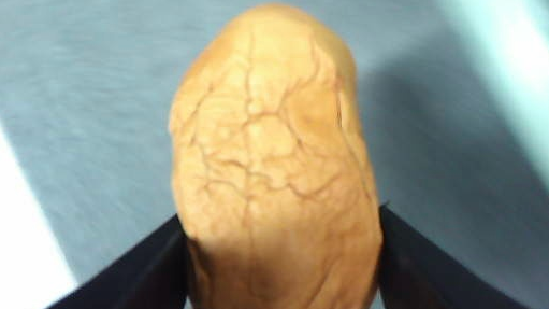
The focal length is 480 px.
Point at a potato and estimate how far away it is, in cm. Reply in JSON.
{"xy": [273, 185], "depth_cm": 9.4}
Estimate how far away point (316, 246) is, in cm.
9.4
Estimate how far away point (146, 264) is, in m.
0.092
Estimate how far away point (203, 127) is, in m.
0.101
